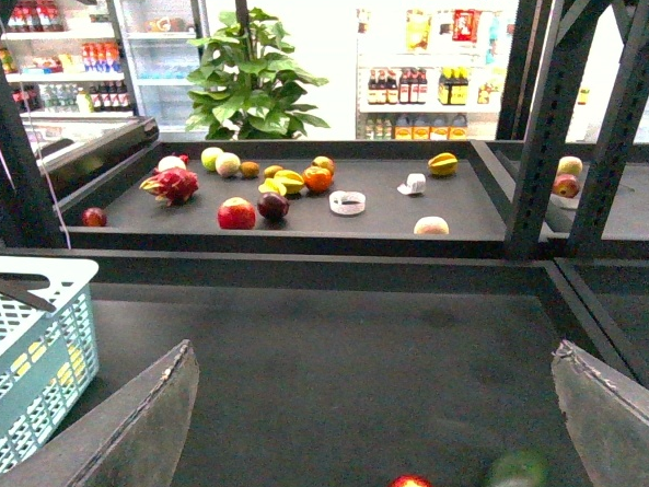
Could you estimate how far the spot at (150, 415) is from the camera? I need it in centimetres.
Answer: Approx. 7.7 centimeters
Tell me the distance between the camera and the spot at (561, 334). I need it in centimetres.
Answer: Approx. 72.5 centimeters
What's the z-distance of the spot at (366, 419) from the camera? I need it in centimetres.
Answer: Approx. 60.4 centimeters
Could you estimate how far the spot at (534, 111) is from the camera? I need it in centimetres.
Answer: Approx. 72.9 centimeters
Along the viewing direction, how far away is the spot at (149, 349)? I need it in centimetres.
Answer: Approx. 73.8 centimeters
